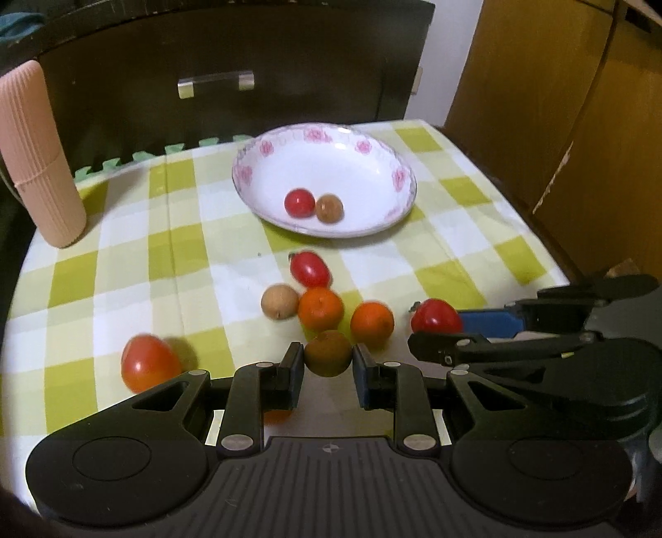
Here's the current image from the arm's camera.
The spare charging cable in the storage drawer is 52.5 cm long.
Q: Which is nearer in depth, the brown fruit at (328, 353) or the surface at (488, 88)?
A: brown fruit at (328, 353)
Q: depth of the surface at (96, 260)
[centimeters] Leave out the unit.
A: 23.0
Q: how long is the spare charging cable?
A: 52.5 cm
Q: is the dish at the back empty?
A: No, there are a couple of small round items in it.
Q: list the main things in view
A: grippers, small fruits or tomatoes, dish, checked cloth, pink cylinder, dark chair, wooden panels
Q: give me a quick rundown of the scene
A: A black gripper is reaching over a table with a checked cloth, holding a round brown fruit between its jaws. Red, orange and brown fruits or vegetables are scattered on the cloth, and a floral-rimmed dish sits behind them. Another black gripper-like device comes in from the right, and a pink cylinder stands at the left.
